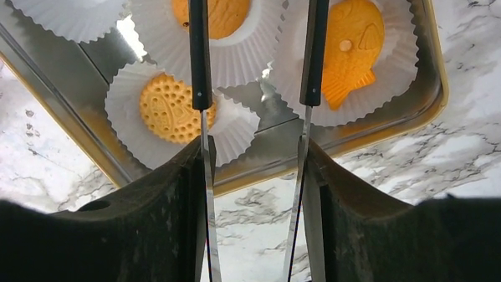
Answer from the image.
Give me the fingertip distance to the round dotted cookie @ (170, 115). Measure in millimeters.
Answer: 83 mm
